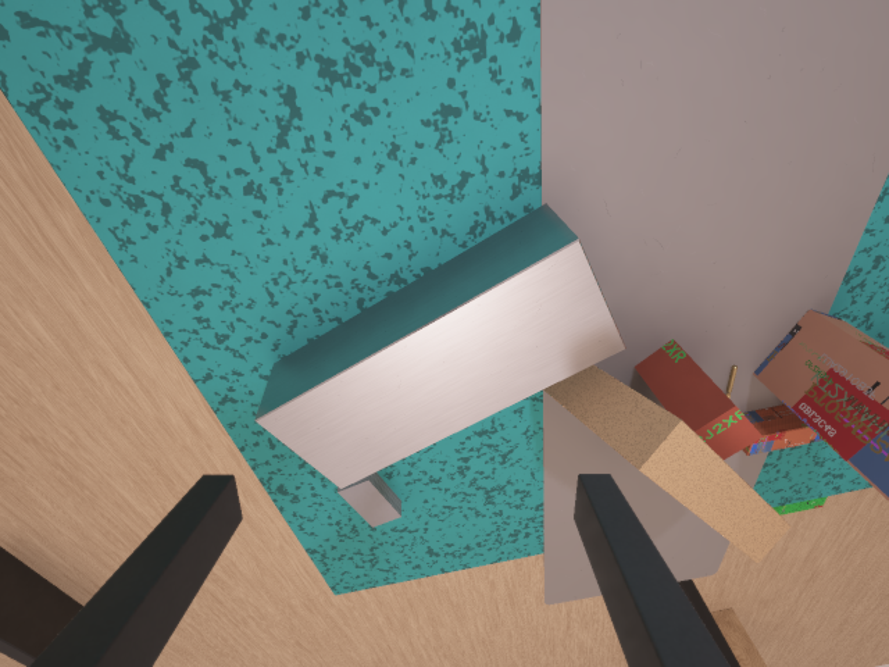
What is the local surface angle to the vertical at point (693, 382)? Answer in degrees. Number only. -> 0
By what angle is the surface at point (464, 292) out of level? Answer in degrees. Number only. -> 90
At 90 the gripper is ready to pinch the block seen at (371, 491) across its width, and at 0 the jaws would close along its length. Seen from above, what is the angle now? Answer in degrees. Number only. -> 67
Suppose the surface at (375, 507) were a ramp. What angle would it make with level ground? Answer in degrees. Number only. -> 0
